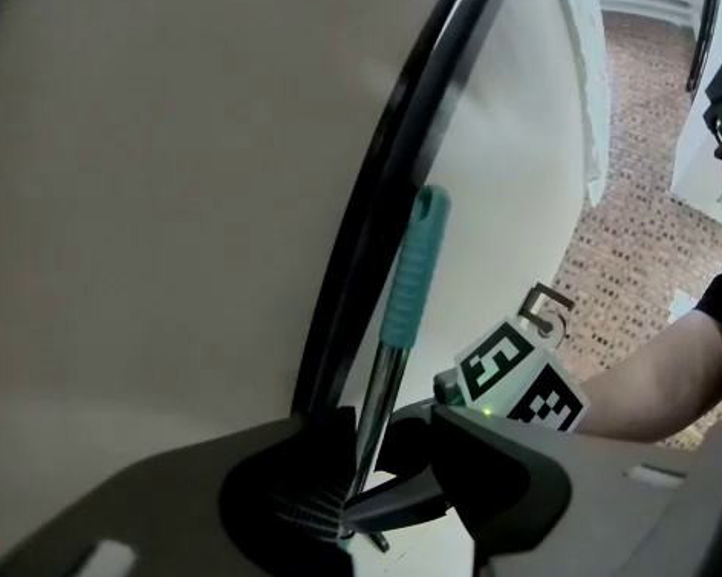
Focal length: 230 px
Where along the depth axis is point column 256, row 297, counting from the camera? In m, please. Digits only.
0.111
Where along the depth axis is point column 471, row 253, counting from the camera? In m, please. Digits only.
0.209
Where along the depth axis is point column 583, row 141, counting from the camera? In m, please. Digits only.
0.335
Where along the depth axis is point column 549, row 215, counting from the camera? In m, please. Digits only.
0.338
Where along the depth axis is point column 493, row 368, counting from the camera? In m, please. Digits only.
0.129
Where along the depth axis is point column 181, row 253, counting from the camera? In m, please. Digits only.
0.083
